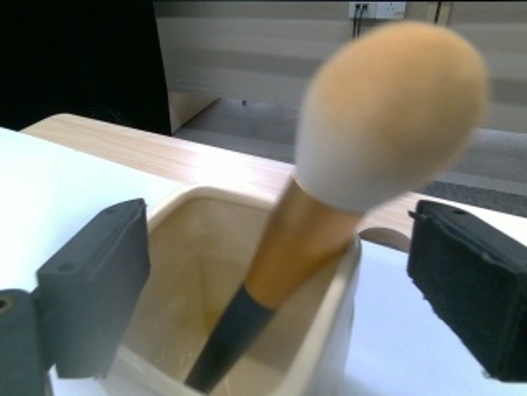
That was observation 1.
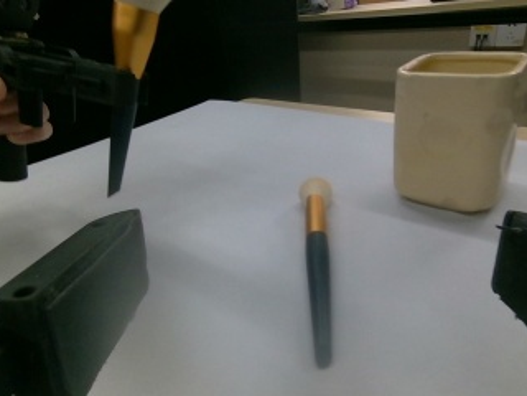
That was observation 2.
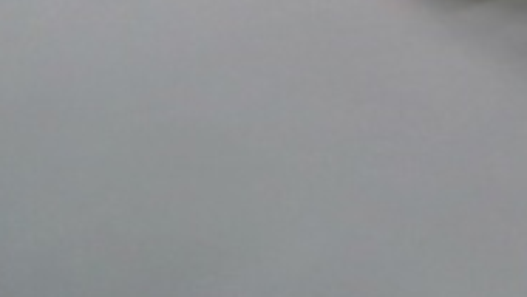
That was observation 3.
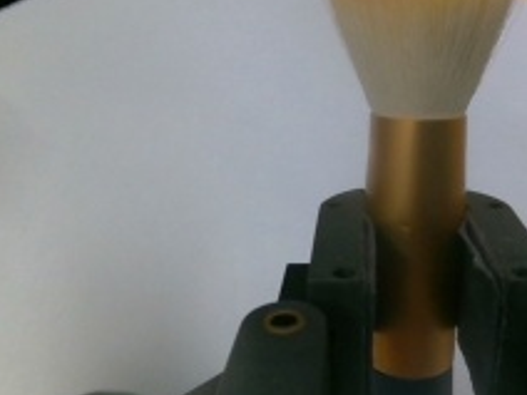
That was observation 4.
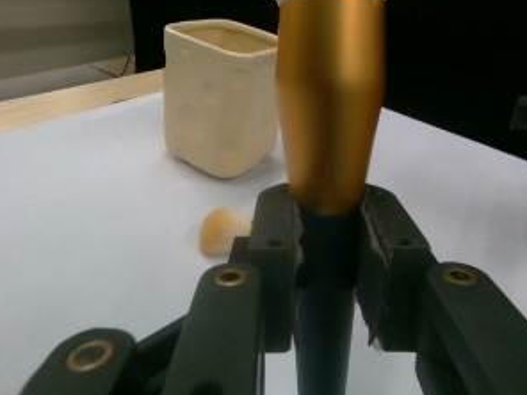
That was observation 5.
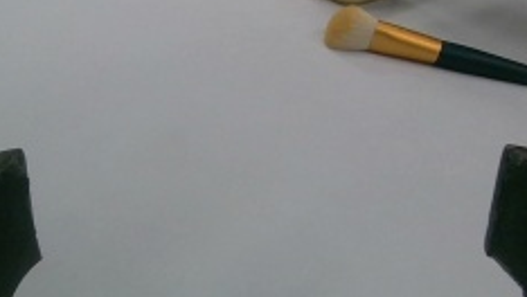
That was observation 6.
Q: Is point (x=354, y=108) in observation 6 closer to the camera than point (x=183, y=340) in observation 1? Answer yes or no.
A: No
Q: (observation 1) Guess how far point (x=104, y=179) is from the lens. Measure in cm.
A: 36.3 cm
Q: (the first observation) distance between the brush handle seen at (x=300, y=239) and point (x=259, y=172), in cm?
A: 27.9 cm
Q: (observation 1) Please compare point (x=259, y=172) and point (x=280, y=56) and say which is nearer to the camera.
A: Point (x=259, y=172)
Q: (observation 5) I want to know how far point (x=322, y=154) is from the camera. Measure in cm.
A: 7.7 cm
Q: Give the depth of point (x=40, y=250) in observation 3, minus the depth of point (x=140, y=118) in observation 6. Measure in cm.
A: -5.1 cm
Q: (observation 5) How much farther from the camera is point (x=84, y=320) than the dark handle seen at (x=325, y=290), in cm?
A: 12.1 cm
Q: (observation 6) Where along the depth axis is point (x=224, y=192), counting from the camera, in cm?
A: 21.7 cm
